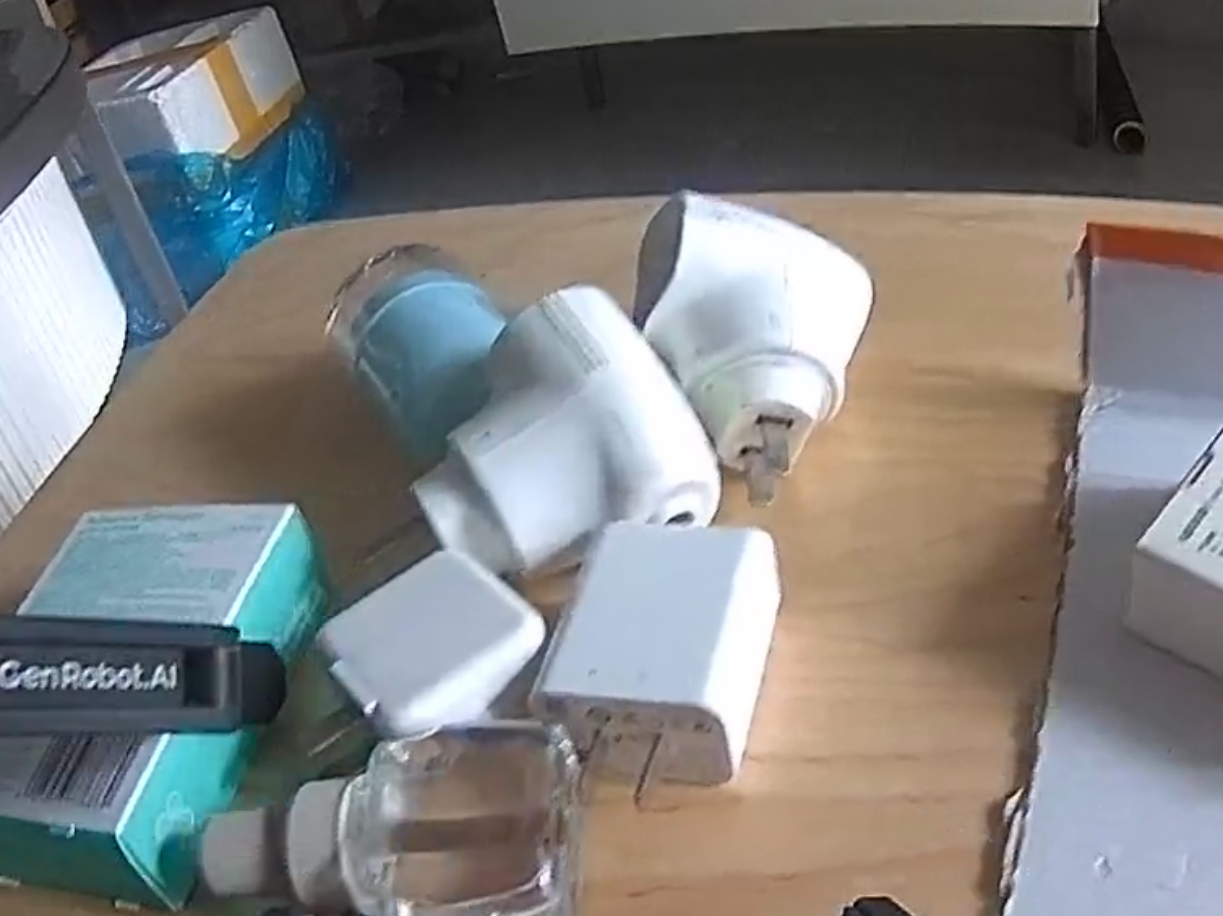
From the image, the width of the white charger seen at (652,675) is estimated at 4.1 centimetres.
